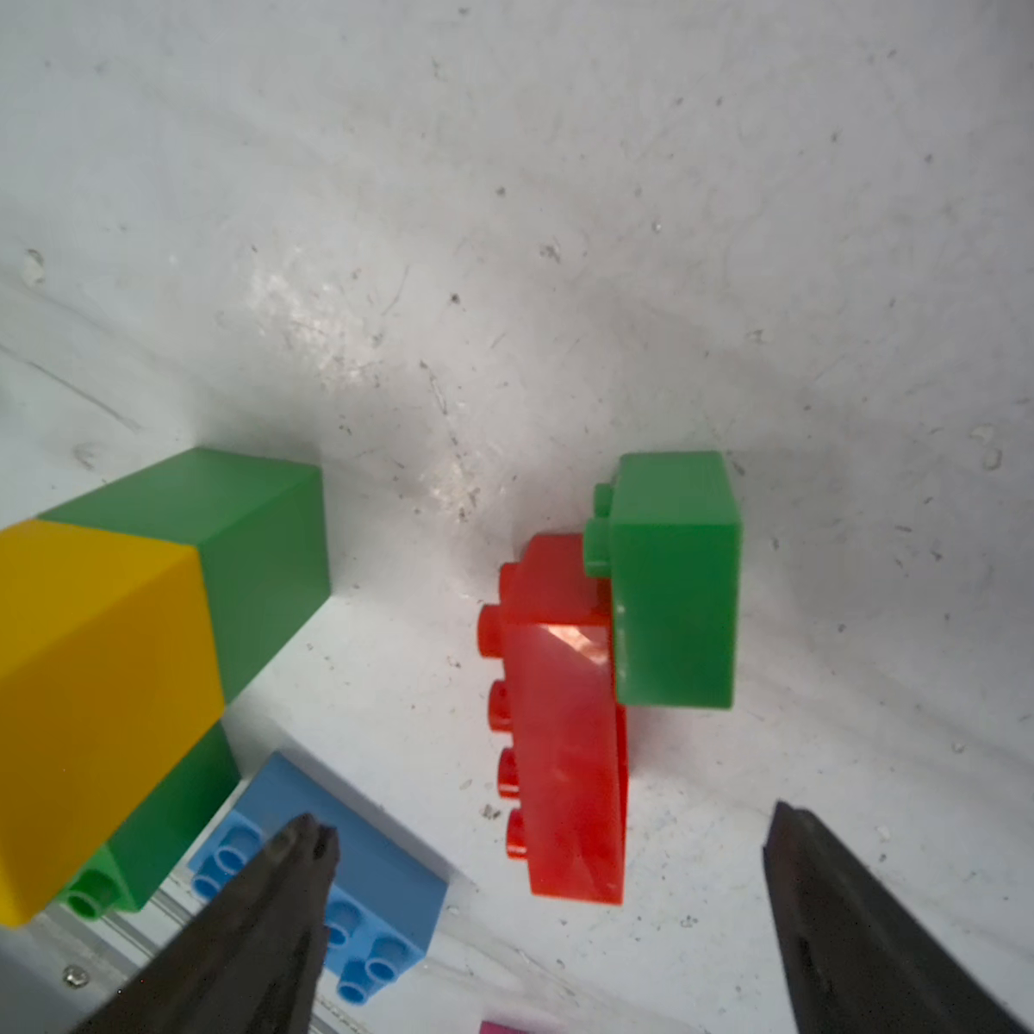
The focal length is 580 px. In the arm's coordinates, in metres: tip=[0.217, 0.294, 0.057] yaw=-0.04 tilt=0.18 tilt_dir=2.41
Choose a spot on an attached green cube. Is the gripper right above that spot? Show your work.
Attached green cube: at (117, 881)
Going straight down, the gripper lands at: (562, 780)
Offset right in the picture ≈ -0.102 m
Offset up in the picture ≈ -0.039 m
Picture right, in the arm's axes = (cos(yaw), sin(yaw)) = (cos(-0.04), sin(-0.04)) = (0.999, -0.040)
Picture up, in the arm's axes = (-sin(yaw), cos(yaw)) = (0.040, 0.999)
Move = offset right × picture right + offset up × picture up = -0.102 × (0.999, -0.040) + (-0.039) × (0.040, 0.999) = (-0.103, -0.035) m
Target = tip + move = (0.217, 0.294) + (-0.103, -0.035) = (0.114, 0.259) m
Length of the move = √((-0.103)² + (-0.035)²) = 0.109 m
Lined up (within 0.02 m)? 0.109 ≥ 0.02, so no
